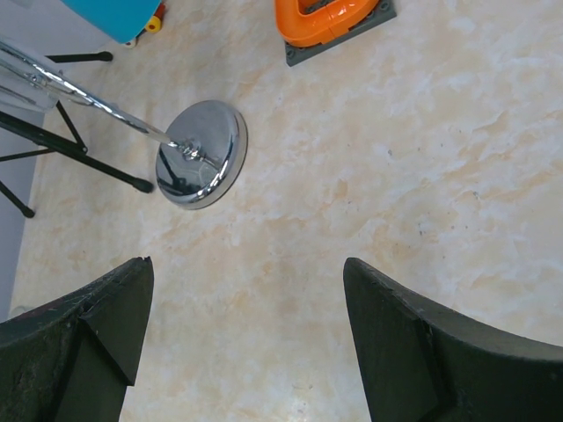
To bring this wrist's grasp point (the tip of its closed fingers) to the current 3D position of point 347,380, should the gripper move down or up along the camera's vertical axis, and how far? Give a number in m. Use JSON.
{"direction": "down", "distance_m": 0.126}

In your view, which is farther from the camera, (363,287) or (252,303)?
(252,303)

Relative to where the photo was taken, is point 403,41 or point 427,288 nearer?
point 427,288

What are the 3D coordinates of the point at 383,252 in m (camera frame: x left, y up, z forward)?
(-0.091, -0.037, 0.346)

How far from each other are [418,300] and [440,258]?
0.238 m

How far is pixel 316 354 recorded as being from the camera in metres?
0.353

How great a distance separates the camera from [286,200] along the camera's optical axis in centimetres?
41.5

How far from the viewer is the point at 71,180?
67.2 cm

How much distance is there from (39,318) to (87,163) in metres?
0.480

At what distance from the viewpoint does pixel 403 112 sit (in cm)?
37.1

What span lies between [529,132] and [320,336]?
24.3 centimetres

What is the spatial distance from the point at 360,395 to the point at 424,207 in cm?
17.0

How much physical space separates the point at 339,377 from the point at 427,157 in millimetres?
210

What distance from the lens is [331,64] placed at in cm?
43.1

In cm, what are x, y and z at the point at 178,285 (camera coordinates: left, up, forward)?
(13.0, -9.3, 46.7)

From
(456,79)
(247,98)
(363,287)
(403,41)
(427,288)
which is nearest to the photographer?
(363,287)

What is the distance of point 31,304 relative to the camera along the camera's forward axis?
640 millimetres

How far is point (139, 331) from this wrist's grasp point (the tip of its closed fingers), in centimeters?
4.5

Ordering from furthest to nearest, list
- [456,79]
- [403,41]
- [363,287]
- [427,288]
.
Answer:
[403,41] → [456,79] → [427,288] → [363,287]

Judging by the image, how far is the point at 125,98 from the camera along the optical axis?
0.646 metres

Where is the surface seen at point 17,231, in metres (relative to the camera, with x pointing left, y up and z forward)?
(0.560, -0.044, 0.762)

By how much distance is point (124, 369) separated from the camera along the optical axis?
112mm

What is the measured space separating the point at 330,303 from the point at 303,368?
0.066 meters

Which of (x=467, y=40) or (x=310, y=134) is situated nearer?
(x=467, y=40)

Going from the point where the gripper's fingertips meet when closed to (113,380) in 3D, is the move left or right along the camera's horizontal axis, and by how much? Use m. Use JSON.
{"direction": "left", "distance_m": 0.033}

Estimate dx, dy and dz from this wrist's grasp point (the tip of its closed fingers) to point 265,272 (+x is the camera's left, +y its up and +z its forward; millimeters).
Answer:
(4, -44, 257)

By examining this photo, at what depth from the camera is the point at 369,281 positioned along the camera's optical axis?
120 millimetres
